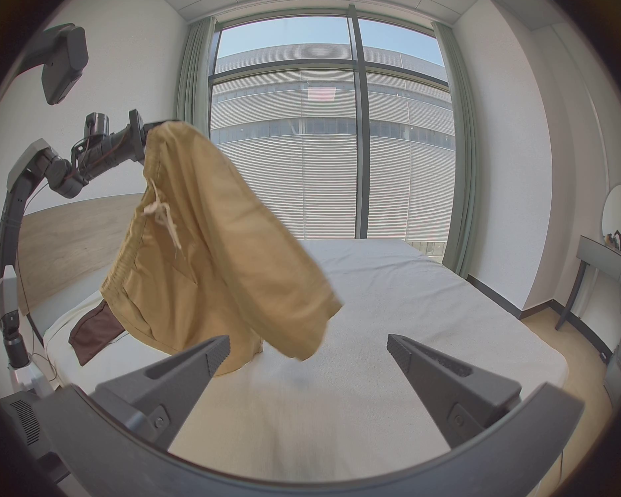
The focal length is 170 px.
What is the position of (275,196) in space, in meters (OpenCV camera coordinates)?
(-0.319, -0.464, 1.496)

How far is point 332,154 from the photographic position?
1412 mm

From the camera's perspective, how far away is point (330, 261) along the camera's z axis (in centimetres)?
95.9

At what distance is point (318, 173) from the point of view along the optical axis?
1456mm

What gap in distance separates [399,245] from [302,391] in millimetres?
1238

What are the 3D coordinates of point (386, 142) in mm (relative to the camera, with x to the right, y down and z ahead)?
(667, -925, 1285)

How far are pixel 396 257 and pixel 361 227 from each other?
0.518m

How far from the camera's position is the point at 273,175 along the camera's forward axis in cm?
144.5

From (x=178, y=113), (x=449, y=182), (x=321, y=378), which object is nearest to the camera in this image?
(x=321, y=378)

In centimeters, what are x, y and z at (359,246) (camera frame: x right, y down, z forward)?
(36.0, -1.6, 123.9)

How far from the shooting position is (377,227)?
1.483 m

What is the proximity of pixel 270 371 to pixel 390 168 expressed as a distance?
1.616m

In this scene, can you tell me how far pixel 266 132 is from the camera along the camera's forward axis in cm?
133.8

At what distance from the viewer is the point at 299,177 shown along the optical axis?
146.0cm

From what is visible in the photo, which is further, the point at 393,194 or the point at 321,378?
the point at 393,194

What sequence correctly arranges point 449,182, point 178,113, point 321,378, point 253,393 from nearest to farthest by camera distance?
point 253,393, point 321,378, point 178,113, point 449,182

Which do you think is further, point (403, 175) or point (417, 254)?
point (403, 175)

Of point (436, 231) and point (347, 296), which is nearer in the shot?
point (347, 296)

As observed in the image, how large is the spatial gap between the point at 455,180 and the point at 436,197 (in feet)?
0.812

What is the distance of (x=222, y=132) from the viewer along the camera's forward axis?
4.302 ft

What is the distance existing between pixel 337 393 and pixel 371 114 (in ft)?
5.903

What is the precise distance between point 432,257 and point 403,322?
58.20 inches

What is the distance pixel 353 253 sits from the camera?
1.073 metres
